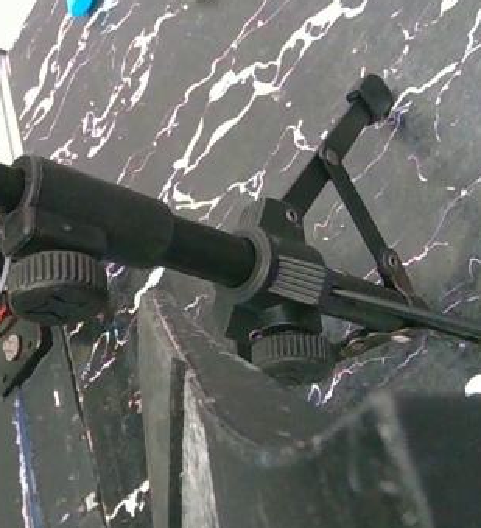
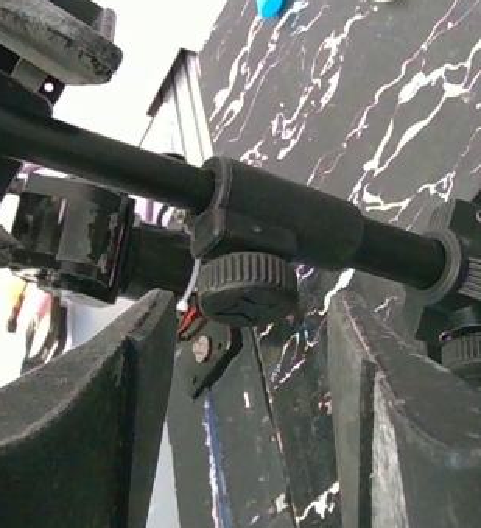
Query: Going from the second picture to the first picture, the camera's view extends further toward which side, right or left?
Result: right
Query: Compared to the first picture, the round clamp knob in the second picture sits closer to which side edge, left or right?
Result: right
